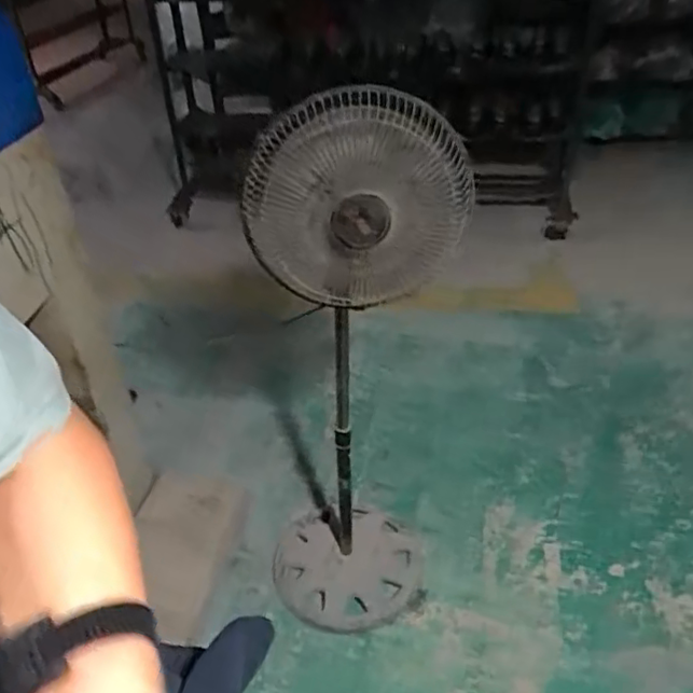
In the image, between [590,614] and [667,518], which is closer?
[590,614]

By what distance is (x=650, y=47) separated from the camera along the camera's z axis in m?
2.400

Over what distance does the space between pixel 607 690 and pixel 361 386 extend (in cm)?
92.6

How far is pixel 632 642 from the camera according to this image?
3.918 feet

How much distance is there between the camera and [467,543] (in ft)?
4.562

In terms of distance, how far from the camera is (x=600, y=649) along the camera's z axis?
1185mm

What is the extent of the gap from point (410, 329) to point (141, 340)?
0.938m

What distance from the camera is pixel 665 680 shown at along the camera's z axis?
112.9 cm

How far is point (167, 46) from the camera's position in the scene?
2.508 metres

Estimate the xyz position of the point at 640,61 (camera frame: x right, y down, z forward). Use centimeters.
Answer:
(110.2, -106.5, 243.1)

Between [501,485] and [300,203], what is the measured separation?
1.003m

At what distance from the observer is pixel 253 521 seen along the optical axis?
4.711 ft

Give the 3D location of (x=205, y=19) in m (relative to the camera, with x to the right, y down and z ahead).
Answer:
(-0.526, -1.218, 2.436)

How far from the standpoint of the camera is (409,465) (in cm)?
155.7

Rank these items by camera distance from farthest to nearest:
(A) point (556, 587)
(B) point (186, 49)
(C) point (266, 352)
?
(B) point (186, 49), (C) point (266, 352), (A) point (556, 587)

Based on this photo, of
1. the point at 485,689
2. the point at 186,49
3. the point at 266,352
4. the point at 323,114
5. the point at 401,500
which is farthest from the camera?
the point at 186,49

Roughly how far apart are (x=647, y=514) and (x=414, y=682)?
64.5 centimetres

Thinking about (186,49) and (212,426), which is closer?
(212,426)

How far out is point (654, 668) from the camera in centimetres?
115.4

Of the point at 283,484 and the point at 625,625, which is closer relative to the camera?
the point at 625,625

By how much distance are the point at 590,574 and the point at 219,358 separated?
1.374 m

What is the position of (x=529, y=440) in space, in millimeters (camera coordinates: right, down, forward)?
(465, 238, 1638)

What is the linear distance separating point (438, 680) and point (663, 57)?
238.7cm
